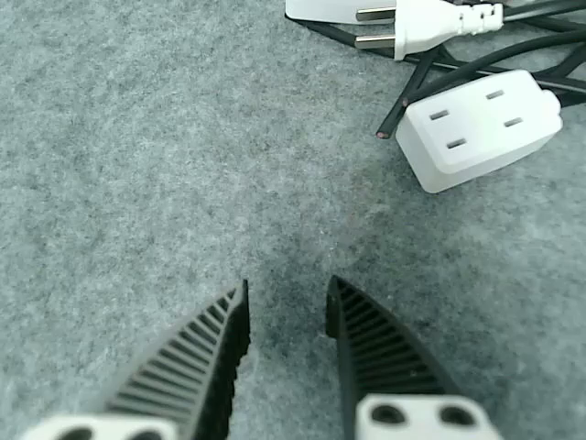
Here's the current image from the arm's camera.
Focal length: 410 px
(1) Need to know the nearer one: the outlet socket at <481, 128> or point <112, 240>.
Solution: the outlet socket at <481, 128>
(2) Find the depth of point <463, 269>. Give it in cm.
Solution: 15 centimeters
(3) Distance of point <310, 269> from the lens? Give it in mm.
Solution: 157 millimeters
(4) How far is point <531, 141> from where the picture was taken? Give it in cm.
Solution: 14 centimeters
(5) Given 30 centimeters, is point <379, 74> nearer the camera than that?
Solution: yes
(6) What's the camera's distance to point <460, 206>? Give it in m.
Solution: 0.16 meters
